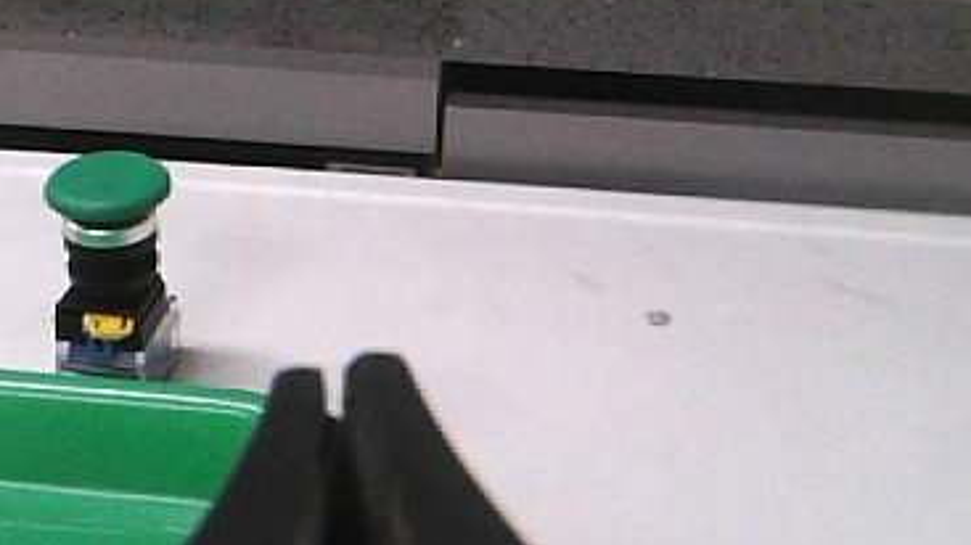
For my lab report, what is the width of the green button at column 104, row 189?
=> That'd be about 37 mm.
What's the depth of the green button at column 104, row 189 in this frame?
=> About 392 mm from the camera.
